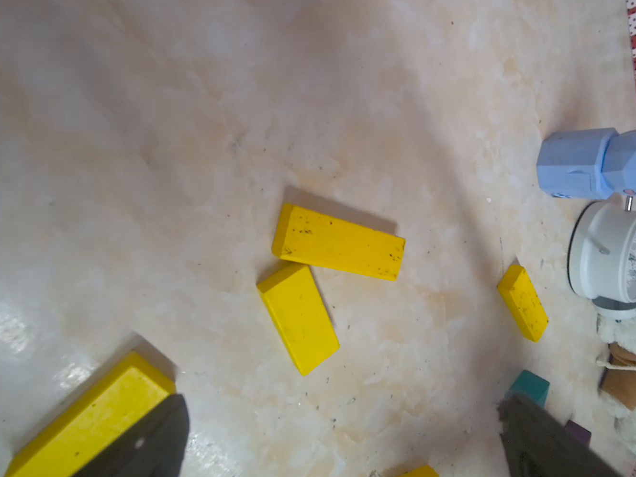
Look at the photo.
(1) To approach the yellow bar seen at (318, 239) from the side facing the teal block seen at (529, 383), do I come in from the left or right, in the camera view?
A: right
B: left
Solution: A
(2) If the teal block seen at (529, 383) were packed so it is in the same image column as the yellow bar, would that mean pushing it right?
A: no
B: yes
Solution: A
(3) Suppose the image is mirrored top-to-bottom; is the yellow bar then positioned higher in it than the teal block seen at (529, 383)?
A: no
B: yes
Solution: A
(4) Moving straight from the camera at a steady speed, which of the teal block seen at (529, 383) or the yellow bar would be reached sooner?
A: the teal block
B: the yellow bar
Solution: B
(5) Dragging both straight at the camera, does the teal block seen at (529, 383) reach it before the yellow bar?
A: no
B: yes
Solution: A
